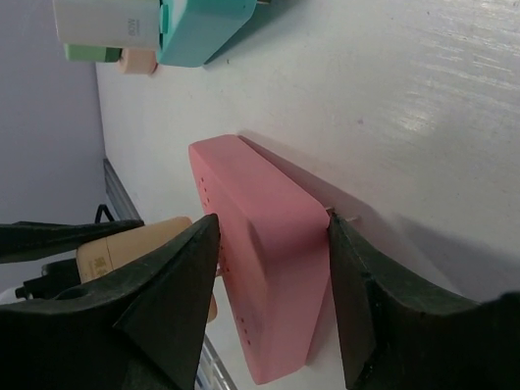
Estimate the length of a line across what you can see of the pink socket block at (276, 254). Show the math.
Real size ≈ 12.8 cm
Endpoints: (246, 144), (306, 359)
Size in the image = √((306 - 246)² + (359 - 144)²) = 223 px
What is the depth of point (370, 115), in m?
0.155
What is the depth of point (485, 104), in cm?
11.5
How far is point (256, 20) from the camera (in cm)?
21.2
